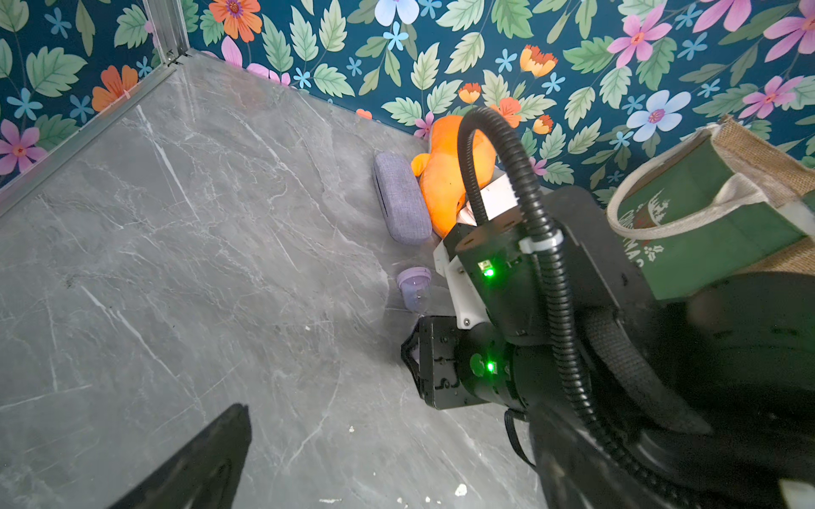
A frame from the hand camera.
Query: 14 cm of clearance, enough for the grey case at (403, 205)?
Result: Yes
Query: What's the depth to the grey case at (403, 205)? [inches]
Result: 15.5
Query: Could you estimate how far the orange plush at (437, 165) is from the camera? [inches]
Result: 17.0
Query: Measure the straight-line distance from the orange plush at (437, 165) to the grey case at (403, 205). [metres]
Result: 0.091
